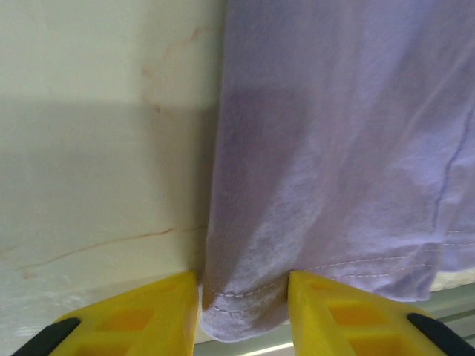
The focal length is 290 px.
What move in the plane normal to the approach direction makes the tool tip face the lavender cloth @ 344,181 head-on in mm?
Right by 31 mm, then up by 32 mm

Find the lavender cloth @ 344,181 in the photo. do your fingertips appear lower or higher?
Lower

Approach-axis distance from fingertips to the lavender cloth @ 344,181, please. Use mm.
11 mm

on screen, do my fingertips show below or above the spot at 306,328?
Above

